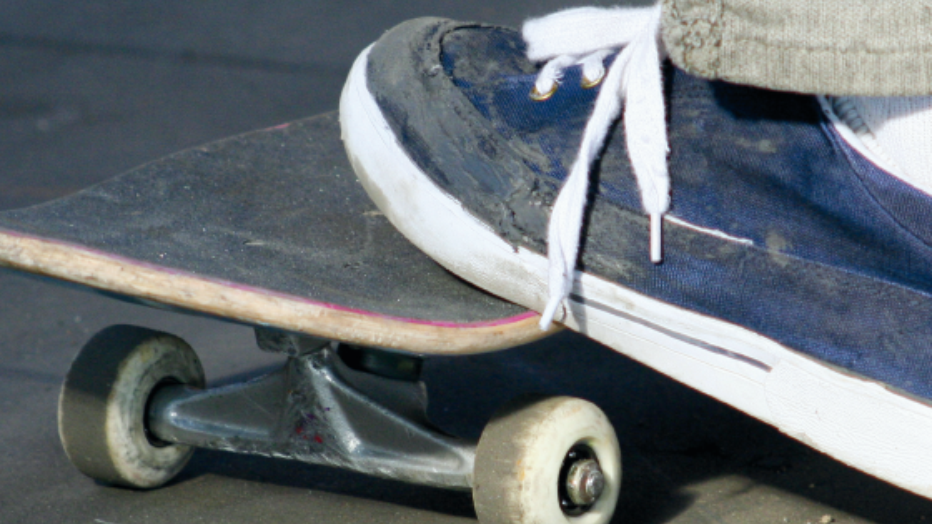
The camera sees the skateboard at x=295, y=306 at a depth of 659 millimeters.
